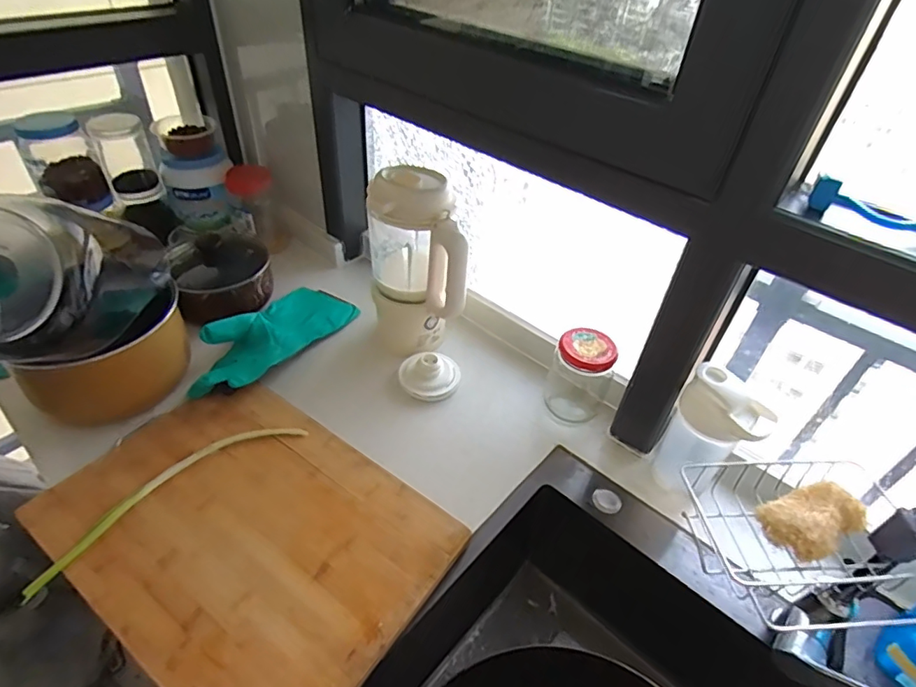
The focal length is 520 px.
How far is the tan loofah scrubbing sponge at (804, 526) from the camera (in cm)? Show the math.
Endpoints: (770, 542), (859, 500)
Actual size ≈ 8.6 cm
Size in pixels = √((859 − 770)² + (542 − 500)²) = 98 px
Depth = focal length × actual size ÷ size in pixels = 520 × 8.6 ÷ 98 = 45.6 cm
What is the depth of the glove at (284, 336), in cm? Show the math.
Endpoints: (198, 377), (359, 314)
Actual size ≈ 27.9 cm
Size in pixels = √((359 − 198)² + (377 − 314)²) = 173 px
Depth = focal length × actual size ÷ size in pixels = 520 × 27.9 ÷ 173 = 83.9 cm
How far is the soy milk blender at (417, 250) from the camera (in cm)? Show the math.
Endpoints: (407, 164), (421, 352)
Actual size ≈ 28.8 cm
Size in pixels = √((421 − 407)² + (352 − 164)²) = 189 px
Depth = focal length × actual size ÷ size in pixels = 520 × 28.8 ÷ 189 = 79.2 cm
